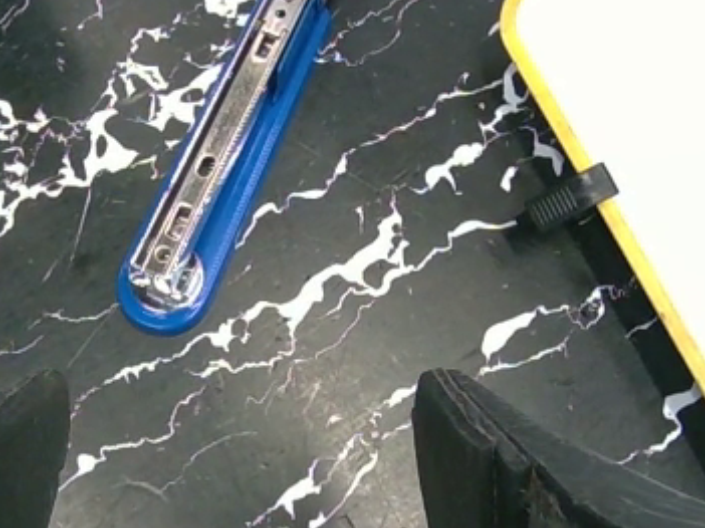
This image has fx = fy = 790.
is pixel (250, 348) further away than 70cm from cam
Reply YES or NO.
NO
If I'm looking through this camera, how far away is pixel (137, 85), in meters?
0.326m
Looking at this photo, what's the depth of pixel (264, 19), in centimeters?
31.2cm
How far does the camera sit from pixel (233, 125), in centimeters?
29.7cm
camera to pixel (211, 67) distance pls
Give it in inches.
13.0in
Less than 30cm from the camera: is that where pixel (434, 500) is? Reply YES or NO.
YES
